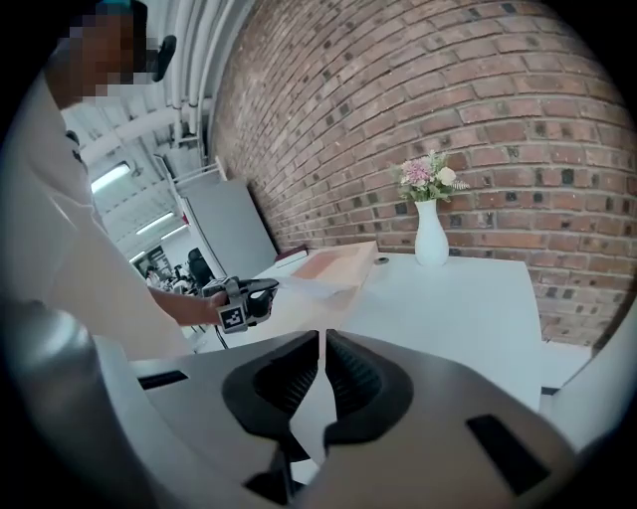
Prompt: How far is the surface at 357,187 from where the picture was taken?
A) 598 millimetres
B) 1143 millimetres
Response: A) 598 millimetres

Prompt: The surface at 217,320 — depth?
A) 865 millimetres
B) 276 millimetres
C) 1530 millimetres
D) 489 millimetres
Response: B) 276 millimetres

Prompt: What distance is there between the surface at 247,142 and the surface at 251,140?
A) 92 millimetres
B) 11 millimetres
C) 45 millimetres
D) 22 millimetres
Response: A) 92 millimetres

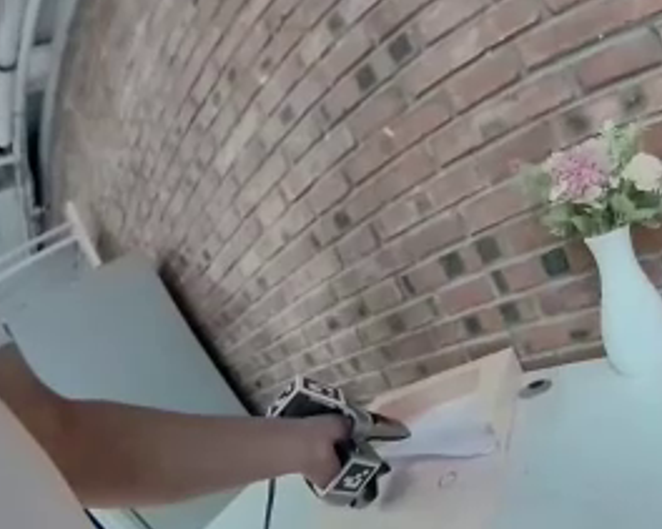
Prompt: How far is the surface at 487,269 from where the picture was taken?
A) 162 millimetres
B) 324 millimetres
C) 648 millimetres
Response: C) 648 millimetres

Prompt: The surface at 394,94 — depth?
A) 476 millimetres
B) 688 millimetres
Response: B) 688 millimetres

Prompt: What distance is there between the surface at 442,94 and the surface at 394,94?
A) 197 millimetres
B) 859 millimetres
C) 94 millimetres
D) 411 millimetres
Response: C) 94 millimetres

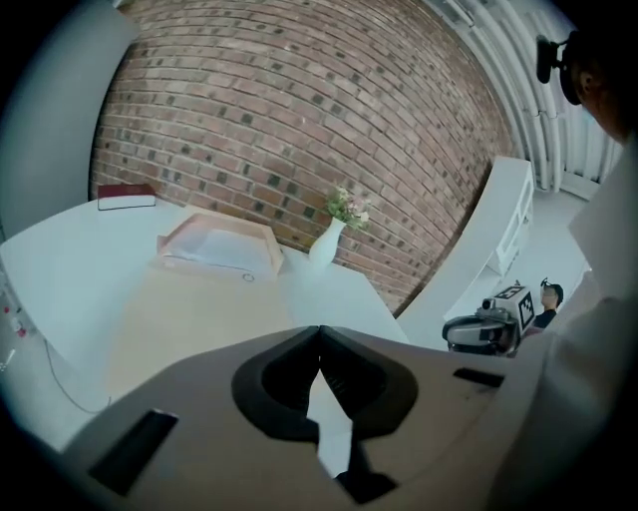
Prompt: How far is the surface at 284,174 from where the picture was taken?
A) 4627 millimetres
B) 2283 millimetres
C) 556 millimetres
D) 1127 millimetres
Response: C) 556 millimetres

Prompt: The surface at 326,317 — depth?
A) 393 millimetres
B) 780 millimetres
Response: A) 393 millimetres

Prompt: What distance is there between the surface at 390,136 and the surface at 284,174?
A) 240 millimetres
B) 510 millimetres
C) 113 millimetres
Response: B) 510 millimetres

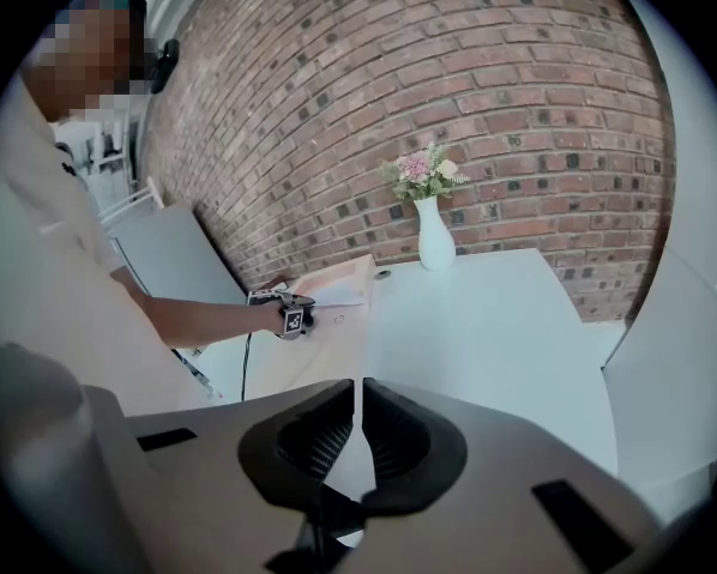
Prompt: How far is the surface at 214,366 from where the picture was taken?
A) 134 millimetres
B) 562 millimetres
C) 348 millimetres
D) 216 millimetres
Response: B) 562 millimetres

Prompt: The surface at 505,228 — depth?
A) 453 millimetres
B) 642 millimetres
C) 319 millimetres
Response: A) 453 millimetres

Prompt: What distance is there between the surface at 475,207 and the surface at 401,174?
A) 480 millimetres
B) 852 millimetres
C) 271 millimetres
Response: C) 271 millimetres

